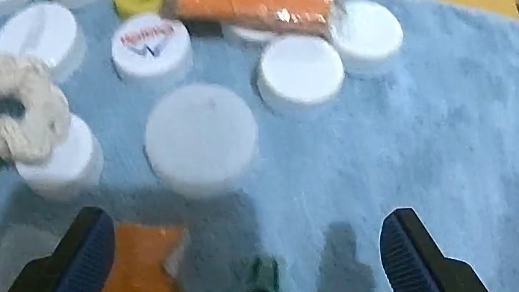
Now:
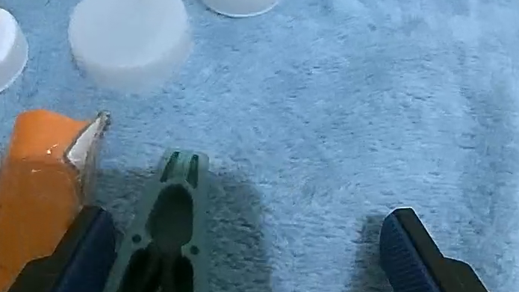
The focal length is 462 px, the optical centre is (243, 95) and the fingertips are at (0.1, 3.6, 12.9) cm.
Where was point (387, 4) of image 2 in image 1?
[433, 96]
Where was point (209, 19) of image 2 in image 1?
[273, 121]
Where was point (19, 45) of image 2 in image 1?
[94, 151]
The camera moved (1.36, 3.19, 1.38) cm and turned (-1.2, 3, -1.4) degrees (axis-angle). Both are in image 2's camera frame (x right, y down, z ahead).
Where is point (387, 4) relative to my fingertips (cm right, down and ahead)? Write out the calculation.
In image 1: (433, 96)
Lens distortion: noticeable, but triangulation still works here
Corrected for the turn = (433, 96) rotated by (1.2, -3, 1.4) degrees = (405, 91)
Disparity in y = 91 − 4 = 87 px
Pixels from centre = 91 − 95 = -4 px
Depth = (focal length × move down − pixels from centre × move ahead) ÷ disparity = (462 × 3.19 − (-4) × 1.38) ÷ 87 = (1473.78 − (-5.52)) ÷ 87 = 1479.3 ÷ 87 = 17.0 cm
Right of the camera ≈ 5.5 cm
Down from the camera ≈ -3.5 cm
Offset = (right, down, depth) − fingertips = (5.5, -3.5, 17.0) − (0.1, 3.6, 12.9) = (5.4, -7.1, 4.1) cm
Is that point where the fingertips would close? no
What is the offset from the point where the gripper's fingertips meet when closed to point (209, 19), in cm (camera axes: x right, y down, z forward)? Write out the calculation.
In image 1: (273, 121)
Lens distortion: small
Corrected for the turn = (273, 121) rotated by (1.2, -3, 1.4) degrees = (248, 112)
Disparity in y = 112 − 19 = 93 px
Pixels from centre = 112 − 95 = 17 px
Depth = (focal length × move down − pixels from centre × move ahead) ÷ disparity = (462 × 3.19 − 17 × 1.38) ÷ 93 = (1473.78 − 23.46) ÷ 93 = 1450.32 ÷ 93 = 15.6 cm
Right of the camera = (x − centre x) × depth ÷ focal length = (209 − 243) × 15.6 ÷ 462 = -1.1 cm
Down from the camera = (y − centre y) × depth ÷ focal length = (19 − 95) × 15.6 ÷ 462 = -2.6 cm
Offset = (right, down, depth) − fingertips = (-1.1, -2.6, 15.6) − (0.1, 3.6, 12.9) = (-1.2, -6.2, 2.7) cm
Is that point where the fingertips would close? no
